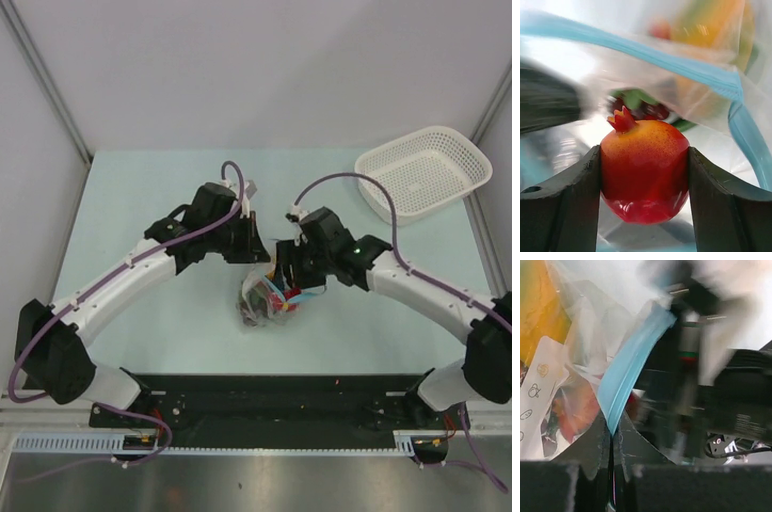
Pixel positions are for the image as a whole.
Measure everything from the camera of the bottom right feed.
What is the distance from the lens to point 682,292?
0.429 ft

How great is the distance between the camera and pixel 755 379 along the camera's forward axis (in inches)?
6.83

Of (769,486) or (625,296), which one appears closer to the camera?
(769,486)

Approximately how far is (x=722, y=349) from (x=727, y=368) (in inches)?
1.19

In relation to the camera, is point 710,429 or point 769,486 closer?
point 769,486

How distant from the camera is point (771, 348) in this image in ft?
2.031

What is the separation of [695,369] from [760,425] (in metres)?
0.060

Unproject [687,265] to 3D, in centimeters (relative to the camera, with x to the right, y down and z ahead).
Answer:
(1.7, -5.0, 12.0)

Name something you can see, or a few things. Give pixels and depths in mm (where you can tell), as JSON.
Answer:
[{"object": "light blue zip strip", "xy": [631, 365], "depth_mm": 118}, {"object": "white label", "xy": [532, 405]}, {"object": "yellow-orange mango", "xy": [521, 299], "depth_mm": 205}]

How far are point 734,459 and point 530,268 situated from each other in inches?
20.40

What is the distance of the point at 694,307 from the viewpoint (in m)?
0.138

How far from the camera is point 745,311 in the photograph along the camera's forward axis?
0.135m

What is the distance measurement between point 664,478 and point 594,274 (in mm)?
332

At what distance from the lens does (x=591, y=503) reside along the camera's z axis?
0.164 ft

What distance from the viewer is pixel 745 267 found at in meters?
0.115

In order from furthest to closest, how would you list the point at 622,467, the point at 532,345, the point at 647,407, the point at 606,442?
1. the point at 532,345
2. the point at 647,407
3. the point at 606,442
4. the point at 622,467

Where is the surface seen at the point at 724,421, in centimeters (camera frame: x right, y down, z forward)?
(4.9, 2.2, 18.5)

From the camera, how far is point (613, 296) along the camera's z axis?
13.74 inches
